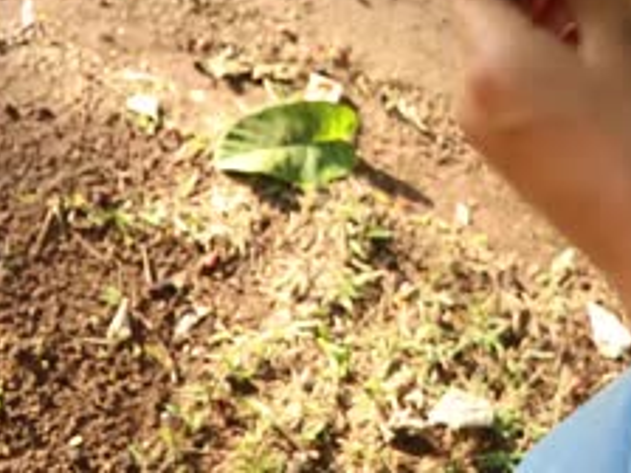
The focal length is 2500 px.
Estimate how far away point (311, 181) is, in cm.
175.8
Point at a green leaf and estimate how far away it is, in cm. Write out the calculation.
Pixel: (291, 144)
Edges: (215, 150), (356, 136)
Size in pixels = sqrt((356 - 215)**2 + (150 - 136)**2) = 142 px
True size ~ 10.1 cm
Depth = focal length * true size / size in pixels = 2500 * 10.1 / 142 = 177.8 cm
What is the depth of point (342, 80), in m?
1.874
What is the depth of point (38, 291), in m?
1.615
